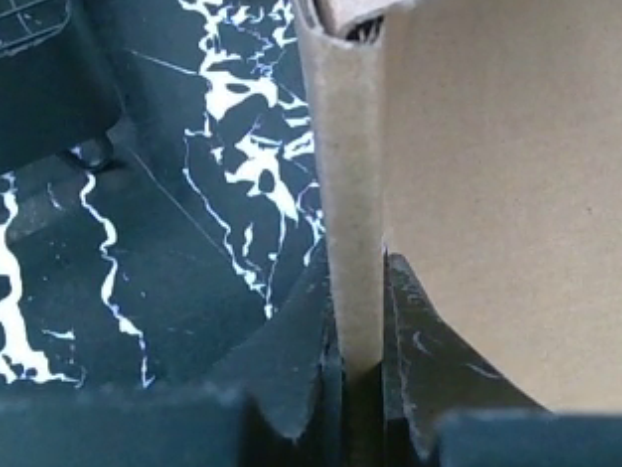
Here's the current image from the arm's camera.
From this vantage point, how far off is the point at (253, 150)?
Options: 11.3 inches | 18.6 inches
11.3 inches
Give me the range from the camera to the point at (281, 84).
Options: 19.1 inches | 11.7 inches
11.7 inches
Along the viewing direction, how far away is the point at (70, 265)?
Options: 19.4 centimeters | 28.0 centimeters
28.0 centimeters
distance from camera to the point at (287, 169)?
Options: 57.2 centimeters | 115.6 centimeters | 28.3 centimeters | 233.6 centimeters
28.3 centimeters
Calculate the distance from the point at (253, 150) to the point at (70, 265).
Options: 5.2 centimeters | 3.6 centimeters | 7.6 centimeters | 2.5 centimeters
7.6 centimeters
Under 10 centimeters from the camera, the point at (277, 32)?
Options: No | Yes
No
